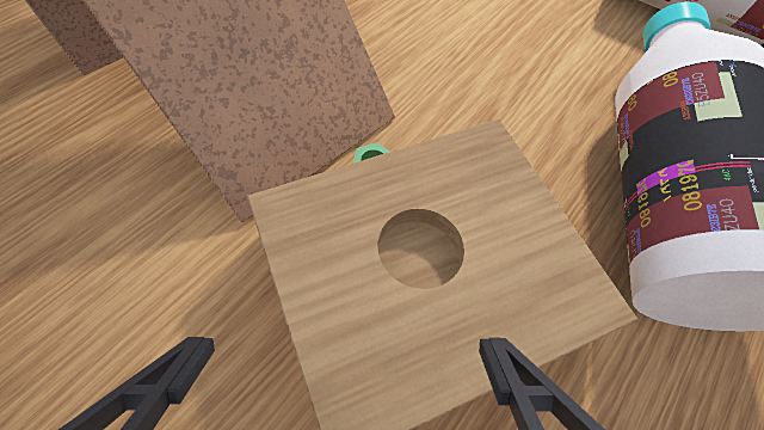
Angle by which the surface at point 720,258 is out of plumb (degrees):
48°
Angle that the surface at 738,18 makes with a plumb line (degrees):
15°
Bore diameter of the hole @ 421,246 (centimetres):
3.3 cm
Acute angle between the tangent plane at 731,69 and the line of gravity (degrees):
77°
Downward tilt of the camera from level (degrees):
62°
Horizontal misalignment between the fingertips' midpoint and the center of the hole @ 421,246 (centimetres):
4.9 cm
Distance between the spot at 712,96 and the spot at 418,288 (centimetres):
14.4 cm
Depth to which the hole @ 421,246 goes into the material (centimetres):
1.1 cm
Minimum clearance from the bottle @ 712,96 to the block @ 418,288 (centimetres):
1.3 cm
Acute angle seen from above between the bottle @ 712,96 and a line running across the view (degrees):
78°
